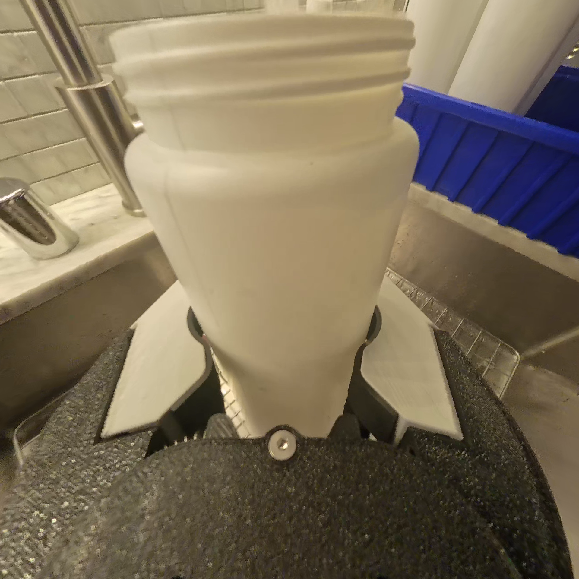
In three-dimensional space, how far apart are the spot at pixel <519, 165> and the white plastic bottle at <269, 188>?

Just about 34.4 cm.

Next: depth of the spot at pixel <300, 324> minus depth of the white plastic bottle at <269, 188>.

Roughly 2.4 cm.

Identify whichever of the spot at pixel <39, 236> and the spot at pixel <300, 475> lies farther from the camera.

The spot at pixel <39, 236> is deeper.

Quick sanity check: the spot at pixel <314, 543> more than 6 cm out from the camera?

no

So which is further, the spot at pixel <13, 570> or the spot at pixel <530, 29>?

My answer is the spot at pixel <530, 29>.

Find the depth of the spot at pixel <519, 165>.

The camera is 25.5 cm from the spot at pixel <519, 165>.

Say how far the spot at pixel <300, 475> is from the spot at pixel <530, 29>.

roughly 37.3 cm

